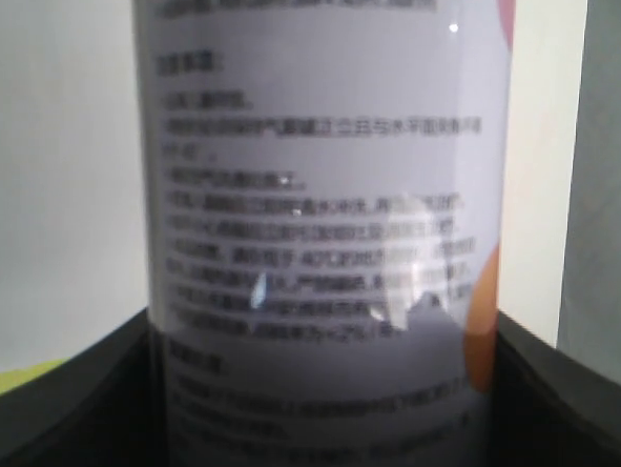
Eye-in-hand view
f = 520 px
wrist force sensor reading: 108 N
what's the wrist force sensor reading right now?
the wrist force sensor reads 108 N.

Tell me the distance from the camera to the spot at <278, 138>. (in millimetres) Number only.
69

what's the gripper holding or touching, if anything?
looks like a pale cylindrical container with printed text

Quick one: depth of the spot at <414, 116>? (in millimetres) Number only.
72

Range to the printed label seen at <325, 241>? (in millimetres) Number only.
71

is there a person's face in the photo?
no, there's no face in view.

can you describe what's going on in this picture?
a pale cylindrical container covered in dark, blurry chinese print fills the middle of the view, with reddish-orange patches along its right edge. dark shapes that look like gripper fingers sit on either side of it at the bottom. behind it are a pale surface, a grey area on the right and a bit of yellow-green at the lower left.

